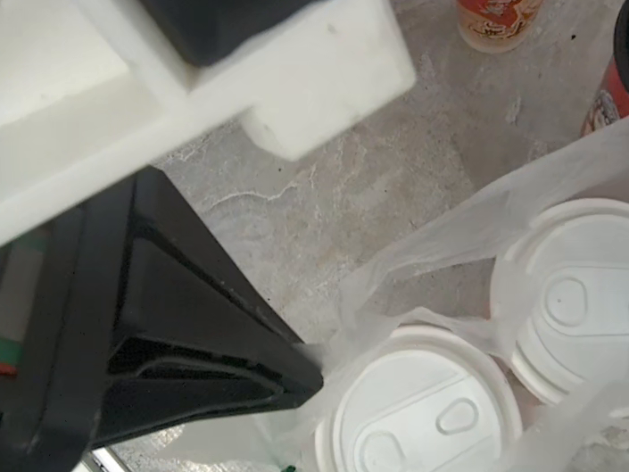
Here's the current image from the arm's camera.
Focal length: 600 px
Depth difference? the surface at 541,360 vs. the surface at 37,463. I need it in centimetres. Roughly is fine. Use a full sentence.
The surface at 541,360 sits deeper in the scene than the surface at 37,463, by 13 centimeters.
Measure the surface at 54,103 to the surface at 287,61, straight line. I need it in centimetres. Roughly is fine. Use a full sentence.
distance from the surface at 54,103 to the surface at 287,61 is roughly 5 centimeters
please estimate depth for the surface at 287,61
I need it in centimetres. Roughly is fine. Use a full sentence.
The surface at 287,61 appears at a camera distance of 9 centimeters.
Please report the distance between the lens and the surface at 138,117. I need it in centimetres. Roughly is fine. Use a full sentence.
As far as I can tell, the surface at 138,117 is 10 centimeters from the camera.
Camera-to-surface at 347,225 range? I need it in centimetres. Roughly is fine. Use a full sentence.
The depth of the surface at 347,225 is 46 centimeters.
